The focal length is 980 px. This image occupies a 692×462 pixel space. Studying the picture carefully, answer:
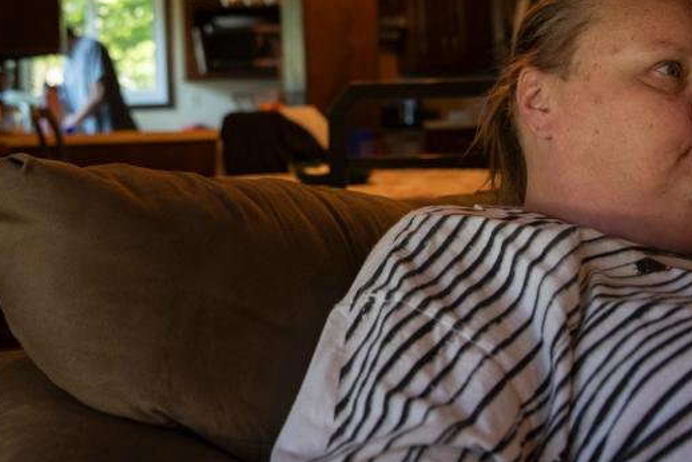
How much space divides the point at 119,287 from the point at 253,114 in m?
2.87

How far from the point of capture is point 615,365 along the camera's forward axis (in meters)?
0.81

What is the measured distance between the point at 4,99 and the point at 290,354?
4.67 metres

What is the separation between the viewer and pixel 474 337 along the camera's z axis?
789 millimetres

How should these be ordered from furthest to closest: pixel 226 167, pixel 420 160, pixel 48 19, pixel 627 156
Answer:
pixel 48 19, pixel 226 167, pixel 420 160, pixel 627 156

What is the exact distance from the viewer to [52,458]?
2.67 feet

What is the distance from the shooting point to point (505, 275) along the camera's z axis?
0.86 meters

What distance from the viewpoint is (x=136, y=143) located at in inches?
167

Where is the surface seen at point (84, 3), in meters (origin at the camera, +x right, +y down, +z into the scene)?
(-1.54, -1.34, 5.66)

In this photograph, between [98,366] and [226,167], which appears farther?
[226,167]

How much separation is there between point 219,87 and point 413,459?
18.9 ft

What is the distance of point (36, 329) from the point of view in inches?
36.2

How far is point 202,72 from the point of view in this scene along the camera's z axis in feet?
20.3

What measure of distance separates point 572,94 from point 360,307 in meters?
0.36

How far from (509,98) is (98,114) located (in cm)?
428

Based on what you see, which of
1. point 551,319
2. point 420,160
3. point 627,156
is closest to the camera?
point 551,319

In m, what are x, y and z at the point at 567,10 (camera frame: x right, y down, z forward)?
(0.24, -0.24, 1.07)

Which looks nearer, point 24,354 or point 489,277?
point 489,277

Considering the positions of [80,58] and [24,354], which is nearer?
[24,354]

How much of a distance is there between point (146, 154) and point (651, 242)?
3465 mm

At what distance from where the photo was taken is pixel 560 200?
40.7 inches

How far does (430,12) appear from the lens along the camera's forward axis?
25.5 ft

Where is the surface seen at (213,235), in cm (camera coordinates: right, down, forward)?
(-13, 0, 97)
